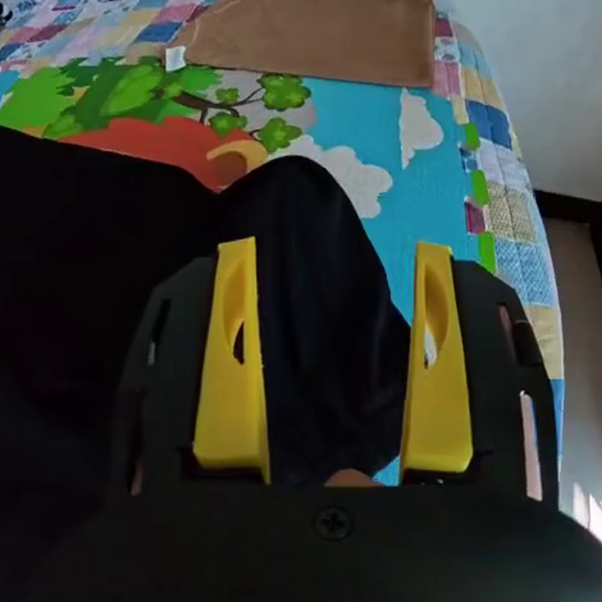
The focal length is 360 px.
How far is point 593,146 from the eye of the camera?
0.872 meters

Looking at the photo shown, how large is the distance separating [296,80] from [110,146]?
11.44 inches

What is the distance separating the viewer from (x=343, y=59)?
1.619ft

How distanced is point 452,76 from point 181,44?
1.587 ft

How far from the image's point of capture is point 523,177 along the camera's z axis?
461 millimetres

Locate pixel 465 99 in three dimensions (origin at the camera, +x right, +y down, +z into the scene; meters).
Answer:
(0.262, -0.317, 0.477)

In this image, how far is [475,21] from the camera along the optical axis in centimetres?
61.6

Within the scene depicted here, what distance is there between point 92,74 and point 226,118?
1.037 ft

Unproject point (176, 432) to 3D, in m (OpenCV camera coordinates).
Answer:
(-0.025, 0.027, 0.069)

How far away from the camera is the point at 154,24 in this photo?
56.7 centimetres

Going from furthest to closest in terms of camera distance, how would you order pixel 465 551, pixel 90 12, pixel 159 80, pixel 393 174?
pixel 90 12 → pixel 159 80 → pixel 393 174 → pixel 465 551

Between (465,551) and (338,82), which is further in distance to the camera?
(338,82)

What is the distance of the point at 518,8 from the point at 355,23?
0.429 meters

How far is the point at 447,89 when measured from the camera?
47.2cm

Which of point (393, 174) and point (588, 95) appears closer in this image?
point (393, 174)

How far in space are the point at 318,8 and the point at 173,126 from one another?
0.414 m

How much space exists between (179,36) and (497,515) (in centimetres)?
74.8

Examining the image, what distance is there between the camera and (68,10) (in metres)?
0.636

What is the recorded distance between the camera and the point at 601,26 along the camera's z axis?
0.504m

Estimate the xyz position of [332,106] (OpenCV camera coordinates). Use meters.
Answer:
(0.041, -0.269, 0.454)

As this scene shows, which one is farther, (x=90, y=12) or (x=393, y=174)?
(x=90, y=12)

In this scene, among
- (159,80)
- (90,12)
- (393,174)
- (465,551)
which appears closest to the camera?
(465,551)

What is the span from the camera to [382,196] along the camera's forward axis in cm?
39.4
